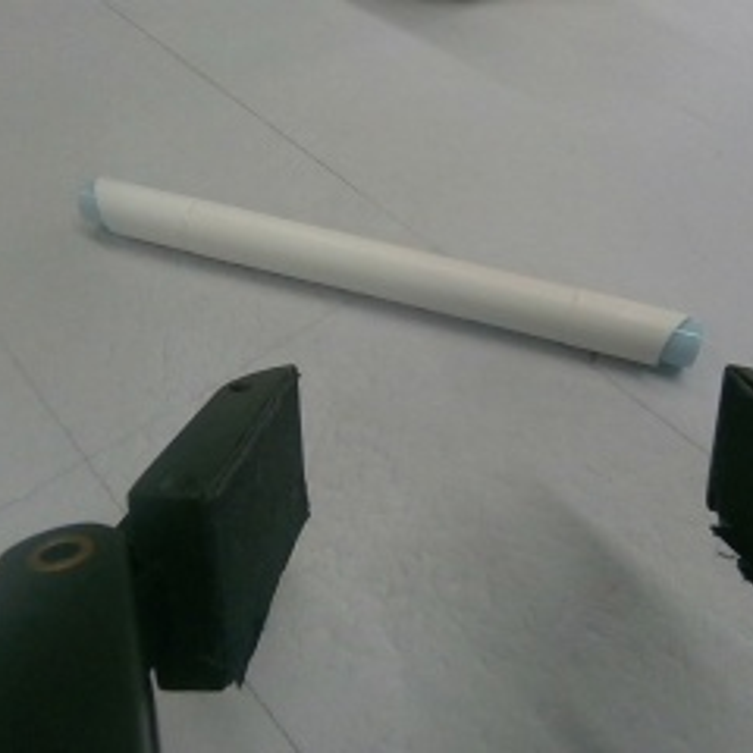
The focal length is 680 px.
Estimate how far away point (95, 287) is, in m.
0.159
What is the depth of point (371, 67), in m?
0.227
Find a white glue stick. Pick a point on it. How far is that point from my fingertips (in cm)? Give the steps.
Where the fingertips would meet: pixel (501, 415), depth ≈ 11.2 cm
White glue stick: pixel (588, 321), depth ≈ 14.8 cm
Ahead = object depth − fingertip depth = 14.8 − 11.2 = 3.6 cm
Right of the fingertips ≈ 2.2 cm
Down from the fingertips ≈ -1.8 cm
Total distance = √(ahead² + right² + down²) = √(3.6² + 2.2² + (-1.8)²) = 4.6 cm
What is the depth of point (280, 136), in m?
0.200
